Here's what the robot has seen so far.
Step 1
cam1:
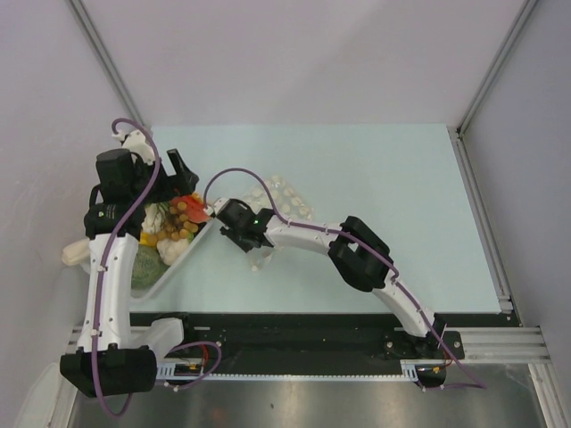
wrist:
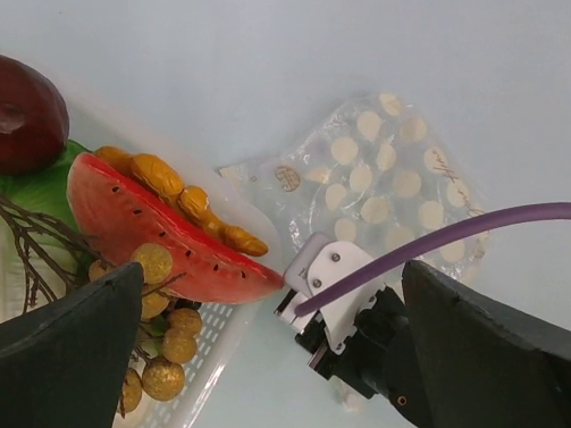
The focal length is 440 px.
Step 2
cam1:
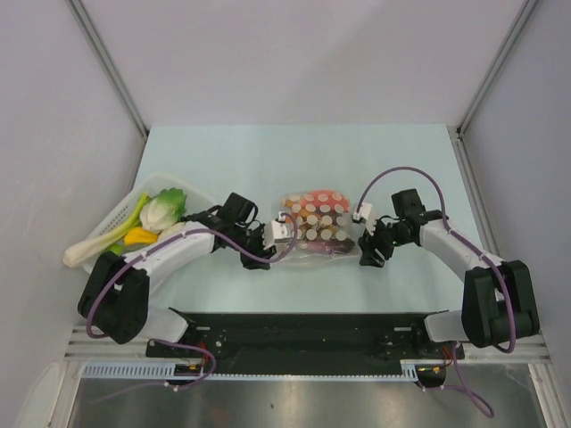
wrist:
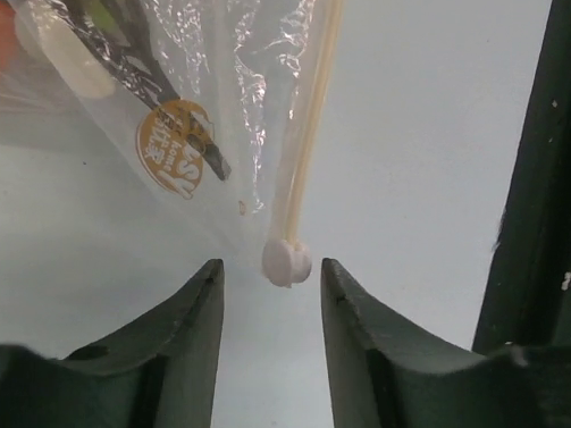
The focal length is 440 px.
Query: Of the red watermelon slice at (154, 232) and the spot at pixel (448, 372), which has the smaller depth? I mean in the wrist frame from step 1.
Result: The spot at pixel (448, 372).
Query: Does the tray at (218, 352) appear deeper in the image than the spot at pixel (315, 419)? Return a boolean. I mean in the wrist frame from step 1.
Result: False
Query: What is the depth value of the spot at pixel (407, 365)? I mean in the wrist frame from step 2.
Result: 6.3 cm.
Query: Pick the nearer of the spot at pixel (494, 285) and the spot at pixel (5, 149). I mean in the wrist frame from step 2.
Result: The spot at pixel (5, 149).
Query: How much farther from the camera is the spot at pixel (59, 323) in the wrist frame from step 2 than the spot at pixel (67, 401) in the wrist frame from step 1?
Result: 10.3 cm.
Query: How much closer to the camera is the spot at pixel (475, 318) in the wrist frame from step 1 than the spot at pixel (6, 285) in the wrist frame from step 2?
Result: 9.5 cm.
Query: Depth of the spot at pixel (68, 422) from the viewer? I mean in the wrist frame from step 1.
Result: 9.4 cm.
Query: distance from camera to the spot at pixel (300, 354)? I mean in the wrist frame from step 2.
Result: 21.7 cm.
